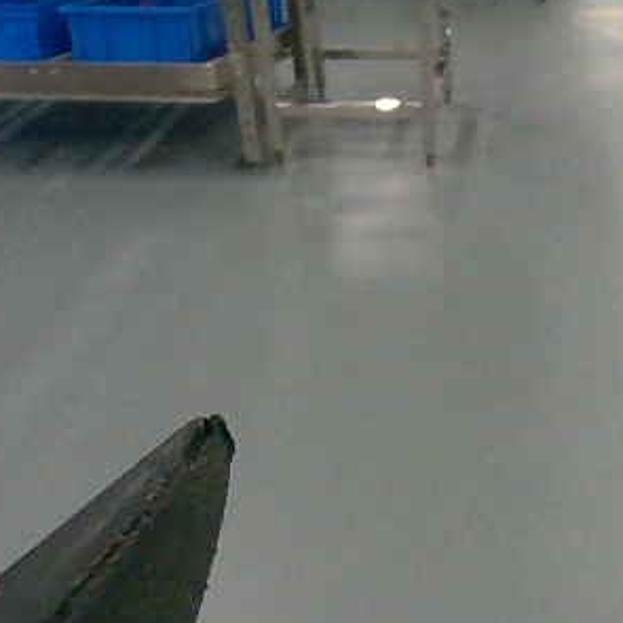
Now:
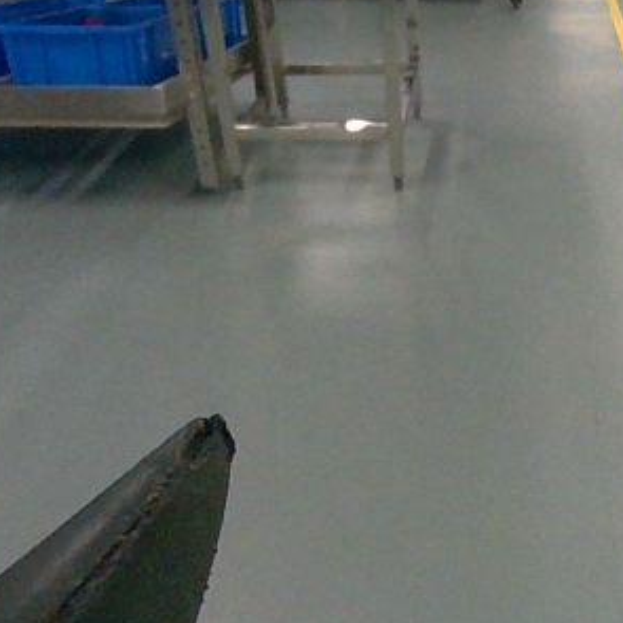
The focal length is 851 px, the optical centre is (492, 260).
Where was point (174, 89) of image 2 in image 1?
[223, 67]
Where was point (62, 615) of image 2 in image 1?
on the gripper
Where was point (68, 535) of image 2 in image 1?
on the gripper
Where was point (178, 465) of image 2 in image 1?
on the gripper
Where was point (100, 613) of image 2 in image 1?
on the gripper
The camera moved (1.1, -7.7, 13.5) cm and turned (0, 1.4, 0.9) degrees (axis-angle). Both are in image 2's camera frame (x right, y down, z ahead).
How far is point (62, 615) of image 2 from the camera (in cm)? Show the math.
Same point in image 1: it moves with the camera, so can't triangulate
Depth ≈ 6.8 cm
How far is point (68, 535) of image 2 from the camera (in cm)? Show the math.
Same point in image 1: it moves with the camera, so can't triangulate
Depth ≈ 7.7 cm
